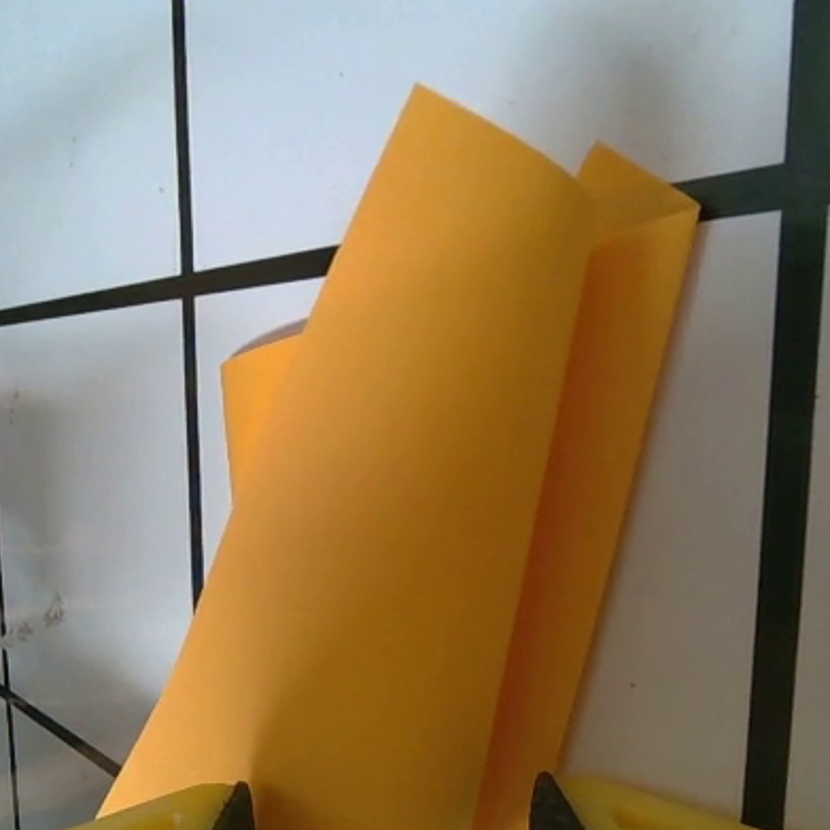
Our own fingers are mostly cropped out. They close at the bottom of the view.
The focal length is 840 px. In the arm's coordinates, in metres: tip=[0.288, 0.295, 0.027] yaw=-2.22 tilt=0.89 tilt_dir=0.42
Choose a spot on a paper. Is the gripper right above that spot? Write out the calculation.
Paper: at (364, 620)
Spot straight below the gripper: (427, 809)
Error right in the picture ≈ -0.005 m
Error up in the picture ≈ 0.021 m
Picture right, in the arm's axes = (cos(yaw), sin(yaw)) = (cos(-2.22), sin(-2.22)) = (-0.605, -0.797)
Picture up, in the arm's axes = (-sin(yaw), cos(yaw)) = (0.797, -0.605)
Move = error right · picture right + error up · picture up = -0.005 · (-0.605, -0.797) + 0.021 · (0.797, -0.605) = (0.020, -0.009) m
Target = tip + move = (0.288, 0.295) + (0.020, -0.009) = (0.308, 0.286) m
Distance to move = √(0.020² + (-0.009)²) = 0.022 m
Lined up (within 0.02 m)? 0.022 ≥ 0.02, so no
